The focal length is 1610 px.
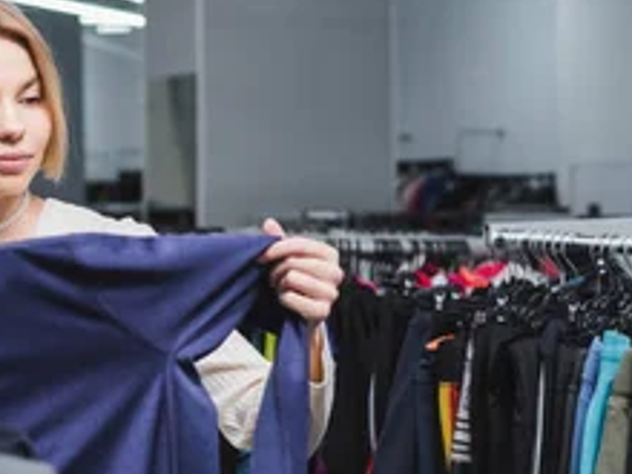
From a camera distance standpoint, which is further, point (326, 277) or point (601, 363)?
point (601, 363)

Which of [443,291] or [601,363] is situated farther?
[443,291]

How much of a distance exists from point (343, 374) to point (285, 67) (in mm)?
3663

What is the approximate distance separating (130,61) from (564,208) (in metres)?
3.77

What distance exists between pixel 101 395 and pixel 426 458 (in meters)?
1.50

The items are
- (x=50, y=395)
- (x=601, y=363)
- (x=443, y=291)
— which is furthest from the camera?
(x=443, y=291)

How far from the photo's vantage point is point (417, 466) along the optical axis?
2.97 meters

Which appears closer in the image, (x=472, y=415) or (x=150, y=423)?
(x=150, y=423)

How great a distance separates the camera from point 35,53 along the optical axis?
1701 millimetres

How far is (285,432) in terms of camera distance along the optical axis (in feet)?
5.22

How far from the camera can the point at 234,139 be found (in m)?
6.73

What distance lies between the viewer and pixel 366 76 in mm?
7006

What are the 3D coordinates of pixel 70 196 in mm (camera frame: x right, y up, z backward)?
(-1347, 221, -8801)

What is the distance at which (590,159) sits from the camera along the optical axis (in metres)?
9.53

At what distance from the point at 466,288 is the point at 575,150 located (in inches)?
246

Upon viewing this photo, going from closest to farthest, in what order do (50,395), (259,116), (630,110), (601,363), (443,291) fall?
(50,395), (601,363), (443,291), (259,116), (630,110)

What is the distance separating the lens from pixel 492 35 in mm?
10178

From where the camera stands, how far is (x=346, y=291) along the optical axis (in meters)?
3.39

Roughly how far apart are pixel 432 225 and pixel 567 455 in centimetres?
440

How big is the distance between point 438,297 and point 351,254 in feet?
3.27

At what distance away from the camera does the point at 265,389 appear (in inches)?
63.2

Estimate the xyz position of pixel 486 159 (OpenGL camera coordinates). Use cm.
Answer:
(109, 50, -1032)

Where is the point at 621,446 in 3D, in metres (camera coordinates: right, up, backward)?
(0.49, -0.33, -2.59)
